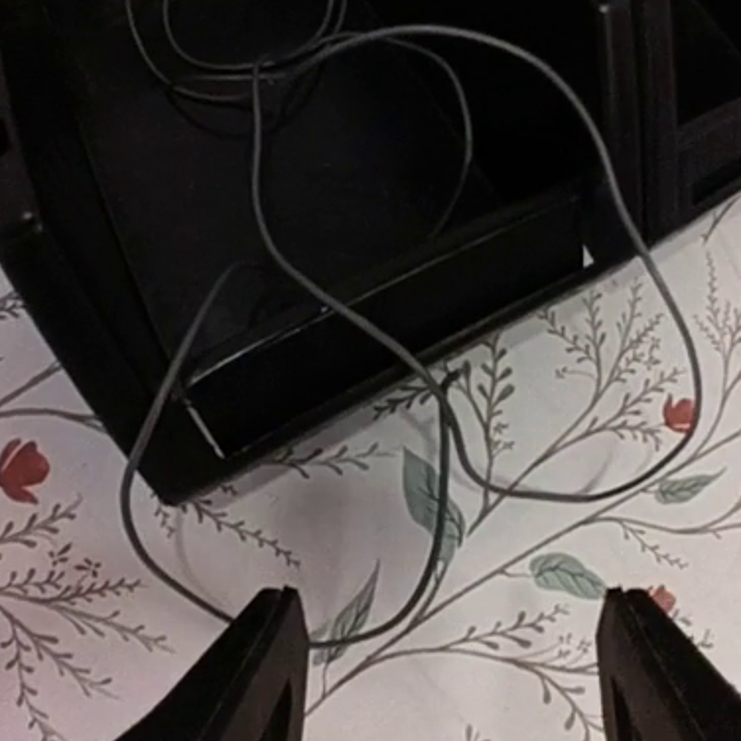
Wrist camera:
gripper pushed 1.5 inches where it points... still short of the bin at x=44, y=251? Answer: no
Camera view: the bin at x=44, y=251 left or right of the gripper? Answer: left
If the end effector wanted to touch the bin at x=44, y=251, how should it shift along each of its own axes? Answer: left 2.4 inches, up 2.1 inches and forward 0.7 inches
